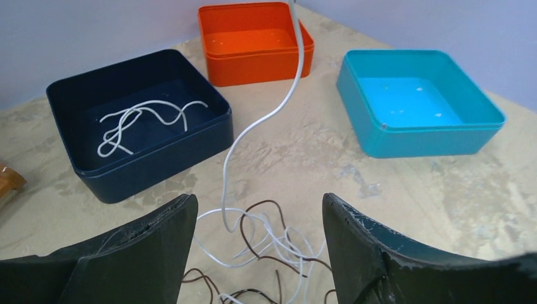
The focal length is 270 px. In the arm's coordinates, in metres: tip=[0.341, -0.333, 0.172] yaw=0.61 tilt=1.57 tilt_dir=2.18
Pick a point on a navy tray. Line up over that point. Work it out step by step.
Navy tray: pixel (159, 76)
Where the gripper would land: (260, 288)
Error right in the image: about -0.173 m
Error up in the image: about 0.310 m
Image right, in the arm's axes = (cos(yaw), sin(yaw)) = (cos(0.61), sin(0.61)) = (0.820, 0.573)
Image up, in the arm's axes = (-sin(yaw), cos(yaw)) = (-0.573, 0.820)
Move = error right * image right + error up * image up = -0.173 * (0.820, 0.573) + 0.310 * (-0.573, 0.820) = (-0.319, 0.155) m
Target = tip + move = (0.341, -0.333) + (-0.319, 0.155) = (0.022, -0.178) m
Length of the move = sqrt((-0.319)^2 + 0.155^2) = 0.355 m
Lined up to begin with (within 0.02 m)? 0.355 >= 0.02, so no
